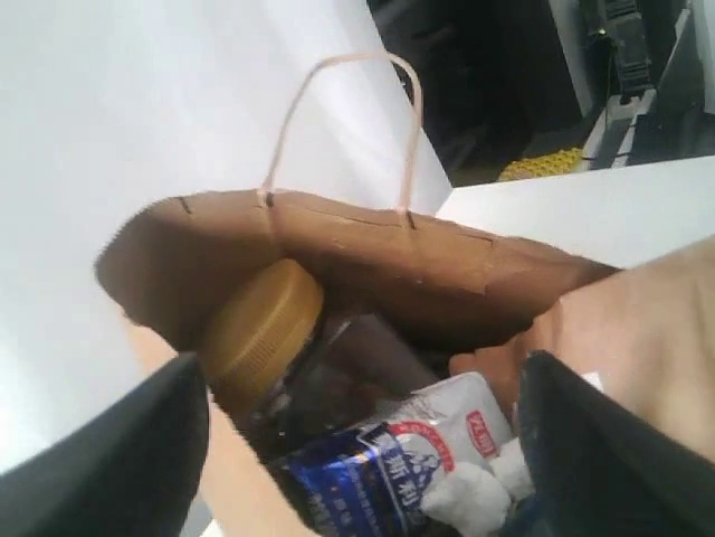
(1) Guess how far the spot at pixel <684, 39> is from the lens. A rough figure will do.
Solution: 219 centimeters.
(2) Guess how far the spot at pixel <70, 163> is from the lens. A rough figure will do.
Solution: 48 centimeters.
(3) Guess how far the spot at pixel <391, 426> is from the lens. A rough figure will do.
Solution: 20 centimeters.
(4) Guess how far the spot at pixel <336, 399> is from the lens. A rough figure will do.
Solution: 24 centimeters.
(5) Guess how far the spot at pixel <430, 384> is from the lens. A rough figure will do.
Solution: 27 centimeters.
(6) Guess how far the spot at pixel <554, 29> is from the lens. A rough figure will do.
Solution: 192 centimeters.
